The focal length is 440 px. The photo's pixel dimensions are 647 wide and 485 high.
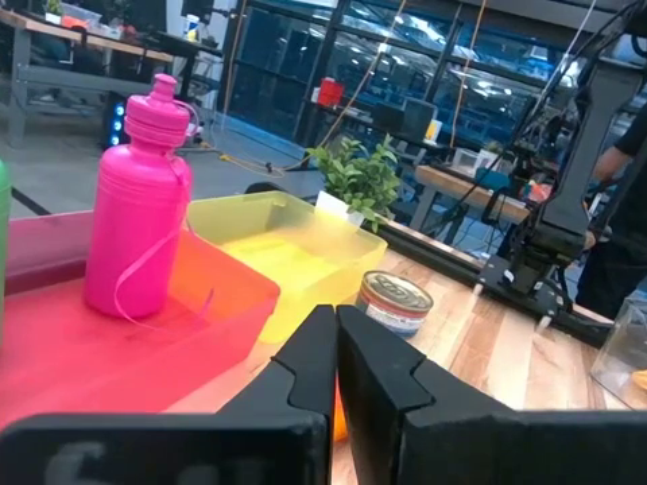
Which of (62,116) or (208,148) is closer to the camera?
(62,116)

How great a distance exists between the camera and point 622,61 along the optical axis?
0.692m

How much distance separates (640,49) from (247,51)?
485.6cm

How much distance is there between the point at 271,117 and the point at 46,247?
4.835 metres

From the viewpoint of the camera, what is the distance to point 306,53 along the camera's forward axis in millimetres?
4704

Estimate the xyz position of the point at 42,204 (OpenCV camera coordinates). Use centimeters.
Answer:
(-151.7, -20.7, 225.8)

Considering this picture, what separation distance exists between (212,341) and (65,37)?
326.8 centimetres

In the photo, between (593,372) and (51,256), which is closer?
(51,256)

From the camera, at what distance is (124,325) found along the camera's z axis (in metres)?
0.362

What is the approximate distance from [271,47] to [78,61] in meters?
2.249

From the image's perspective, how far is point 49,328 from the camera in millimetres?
330

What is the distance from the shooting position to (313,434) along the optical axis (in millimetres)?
35

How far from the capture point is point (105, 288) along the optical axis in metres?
0.351

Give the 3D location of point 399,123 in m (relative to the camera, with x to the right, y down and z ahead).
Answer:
(0.618, -0.976, 3.623)

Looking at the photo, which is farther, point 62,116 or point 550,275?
point 62,116

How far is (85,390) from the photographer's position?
219 millimetres

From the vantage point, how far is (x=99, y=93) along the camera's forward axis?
3.363m
